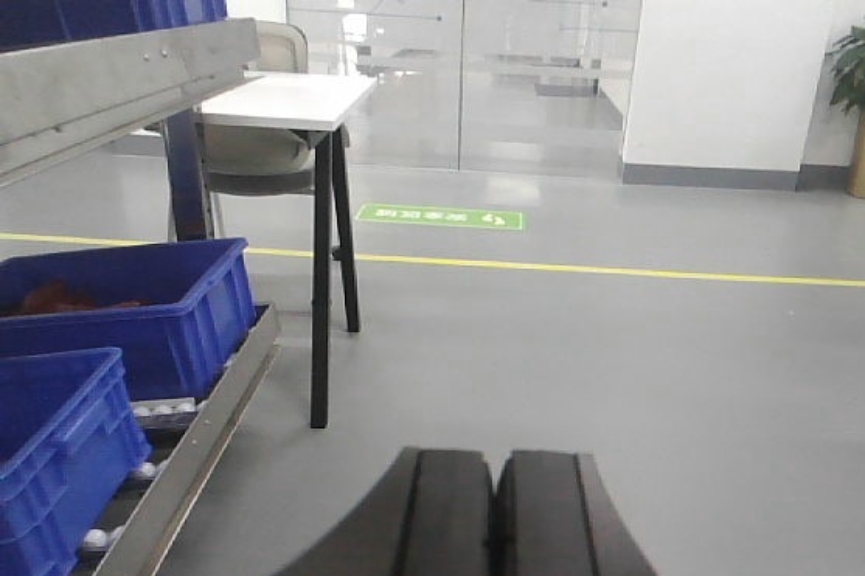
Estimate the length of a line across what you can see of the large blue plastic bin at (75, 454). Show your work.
Actual span ≈ 26.9 cm
Edge pixels: (75, 351), (75, 562)
Span in the image = 562 − 351 = 211 px
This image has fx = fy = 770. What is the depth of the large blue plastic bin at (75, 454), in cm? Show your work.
Depth = focal length × actual span / span in the image = 770 × 26.9 / 211 = 98.2 cm
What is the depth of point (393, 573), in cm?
8.9
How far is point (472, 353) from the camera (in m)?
2.30
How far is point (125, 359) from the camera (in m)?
1.23
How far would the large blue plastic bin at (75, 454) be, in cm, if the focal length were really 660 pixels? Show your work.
Depth = focal length × actual span / span in the image = 660 × 26.9 / 211 = 84.1 cm
